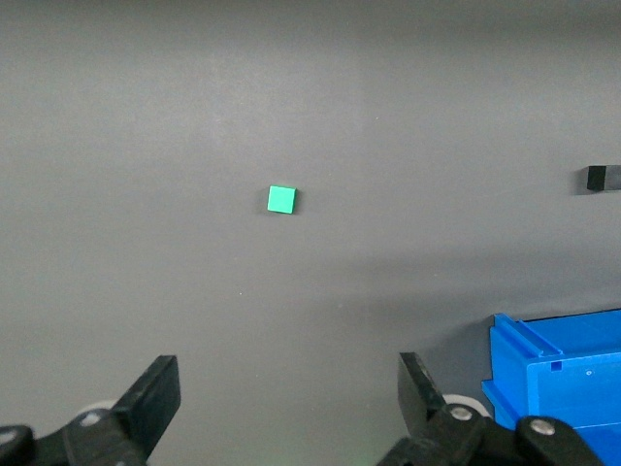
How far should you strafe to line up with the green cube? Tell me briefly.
Probably 1.5 inches left.

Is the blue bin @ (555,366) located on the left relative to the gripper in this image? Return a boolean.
False

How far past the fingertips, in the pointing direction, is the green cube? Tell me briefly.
About 16.0 inches along the axis.

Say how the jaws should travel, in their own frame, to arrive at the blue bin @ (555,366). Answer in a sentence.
The gripper should go 12.1 inches right, 4.8 inches down and 11.3 inches forward.

